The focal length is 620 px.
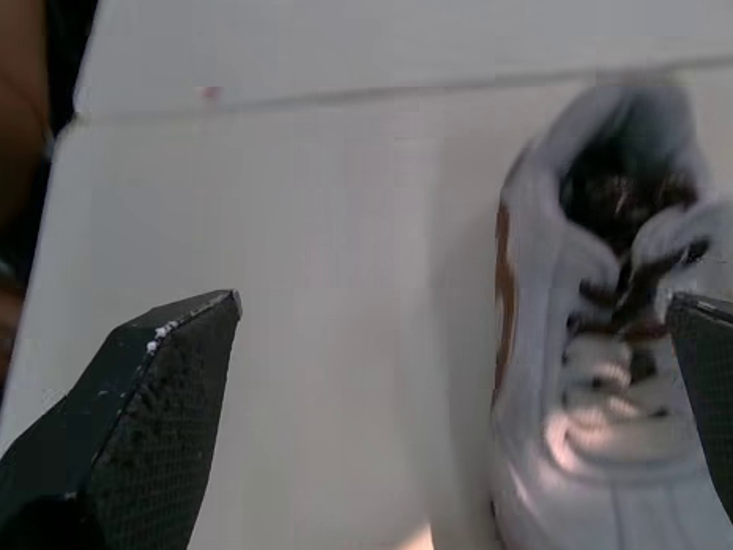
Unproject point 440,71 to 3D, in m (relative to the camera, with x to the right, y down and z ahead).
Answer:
(0.030, -0.083, 0.251)

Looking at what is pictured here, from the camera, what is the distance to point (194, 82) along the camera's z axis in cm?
27.3

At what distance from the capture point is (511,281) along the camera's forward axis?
0.172m

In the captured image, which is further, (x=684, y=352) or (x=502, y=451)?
(x=502, y=451)

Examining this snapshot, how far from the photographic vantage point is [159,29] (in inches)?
11.39

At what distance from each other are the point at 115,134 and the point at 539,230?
0.193m

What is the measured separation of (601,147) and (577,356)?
0.192ft

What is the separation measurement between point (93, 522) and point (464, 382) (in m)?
0.154

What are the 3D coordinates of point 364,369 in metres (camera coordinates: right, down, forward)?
(0.000, 0.032, 0.210)

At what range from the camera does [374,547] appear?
7.45 inches

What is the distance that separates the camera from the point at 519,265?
0.169m

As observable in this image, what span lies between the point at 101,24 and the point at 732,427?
31.2cm

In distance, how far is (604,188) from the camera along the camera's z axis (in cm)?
16.4

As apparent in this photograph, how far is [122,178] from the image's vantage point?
260 millimetres

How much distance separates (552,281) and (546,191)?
27 millimetres

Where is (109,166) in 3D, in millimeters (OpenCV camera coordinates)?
(-108, -46, 264)

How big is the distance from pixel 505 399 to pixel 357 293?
7.0cm

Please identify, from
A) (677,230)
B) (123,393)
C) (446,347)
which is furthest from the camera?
(446,347)

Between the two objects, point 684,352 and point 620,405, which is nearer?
point 684,352

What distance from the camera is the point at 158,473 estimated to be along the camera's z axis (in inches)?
2.80

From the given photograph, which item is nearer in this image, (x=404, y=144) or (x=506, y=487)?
(x=506, y=487)

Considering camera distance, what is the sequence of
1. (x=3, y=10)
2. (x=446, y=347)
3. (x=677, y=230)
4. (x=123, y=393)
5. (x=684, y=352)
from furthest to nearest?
(x=3, y=10), (x=446, y=347), (x=677, y=230), (x=684, y=352), (x=123, y=393)

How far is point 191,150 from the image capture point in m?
0.258
